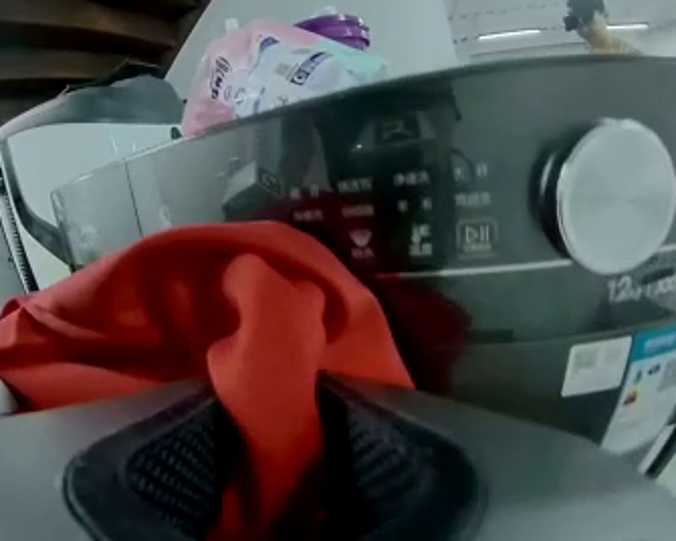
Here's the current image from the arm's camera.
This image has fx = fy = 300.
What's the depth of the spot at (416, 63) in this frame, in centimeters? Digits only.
133.3
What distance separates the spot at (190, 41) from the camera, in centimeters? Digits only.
132.6
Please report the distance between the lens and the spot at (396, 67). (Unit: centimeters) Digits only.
135.0
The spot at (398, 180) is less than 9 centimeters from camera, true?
Nope.
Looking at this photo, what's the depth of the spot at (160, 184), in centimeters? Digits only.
17.7
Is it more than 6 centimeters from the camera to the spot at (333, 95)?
Yep.
